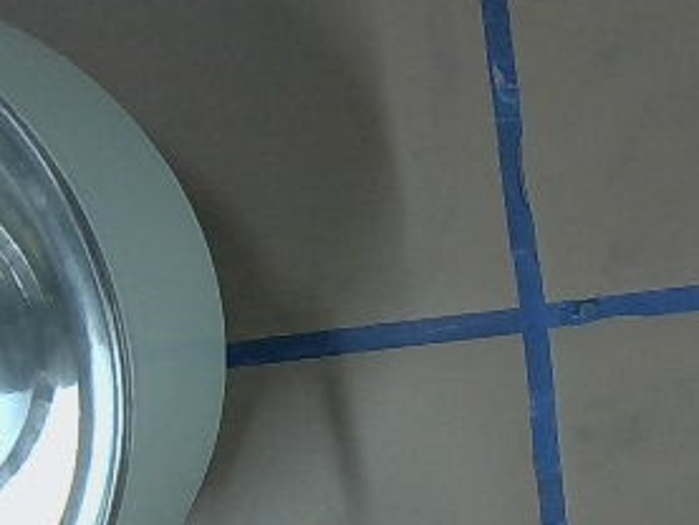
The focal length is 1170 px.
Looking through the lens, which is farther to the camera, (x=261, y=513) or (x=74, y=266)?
(x=261, y=513)

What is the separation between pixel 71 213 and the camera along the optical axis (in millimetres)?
334

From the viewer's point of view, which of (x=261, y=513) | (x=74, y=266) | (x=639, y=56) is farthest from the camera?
(x=261, y=513)

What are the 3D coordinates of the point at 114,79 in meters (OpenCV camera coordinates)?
(-0.087, -0.068, 0.457)

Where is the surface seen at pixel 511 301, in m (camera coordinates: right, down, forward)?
(0.062, 0.015, 0.447)

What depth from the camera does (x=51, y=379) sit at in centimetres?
42.2

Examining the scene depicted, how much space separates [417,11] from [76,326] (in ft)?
0.597

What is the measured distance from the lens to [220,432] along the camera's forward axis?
46.3cm

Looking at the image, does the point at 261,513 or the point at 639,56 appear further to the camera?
the point at 261,513

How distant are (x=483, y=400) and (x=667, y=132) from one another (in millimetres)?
125

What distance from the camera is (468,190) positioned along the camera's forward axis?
0.446m

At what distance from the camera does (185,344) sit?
40.5 cm

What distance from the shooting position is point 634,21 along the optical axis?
17.11 inches

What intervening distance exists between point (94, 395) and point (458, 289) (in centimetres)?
15.7

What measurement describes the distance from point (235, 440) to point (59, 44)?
163 mm

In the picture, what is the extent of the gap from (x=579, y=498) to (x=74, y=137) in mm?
231

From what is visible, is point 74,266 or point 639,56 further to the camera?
point 639,56

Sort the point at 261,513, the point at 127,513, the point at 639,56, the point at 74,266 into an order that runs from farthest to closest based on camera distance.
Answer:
the point at 261,513
the point at 639,56
the point at 127,513
the point at 74,266

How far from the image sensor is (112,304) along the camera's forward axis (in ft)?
1.112

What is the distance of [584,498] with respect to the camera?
449mm

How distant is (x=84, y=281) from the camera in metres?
0.339

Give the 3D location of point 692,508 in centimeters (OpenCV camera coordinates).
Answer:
(13.5, 9.7, 44.4)

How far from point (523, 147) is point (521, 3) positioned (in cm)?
5.3
